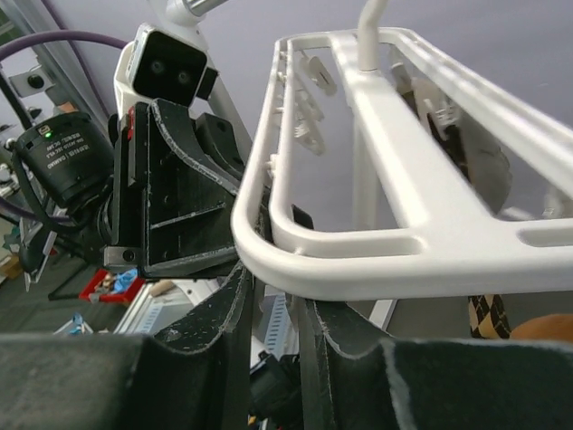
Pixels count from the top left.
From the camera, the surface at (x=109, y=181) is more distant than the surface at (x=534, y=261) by 16.4 centimeters.
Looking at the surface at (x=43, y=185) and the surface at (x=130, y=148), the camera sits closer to the surface at (x=130, y=148).
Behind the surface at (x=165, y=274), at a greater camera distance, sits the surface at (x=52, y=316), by 213.8 centimeters.
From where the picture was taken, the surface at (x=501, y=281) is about 9.3 centimeters away.
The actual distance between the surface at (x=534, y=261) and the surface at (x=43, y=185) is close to 28.6 centimeters.
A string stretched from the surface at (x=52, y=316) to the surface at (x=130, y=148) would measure 266.5 centimeters.
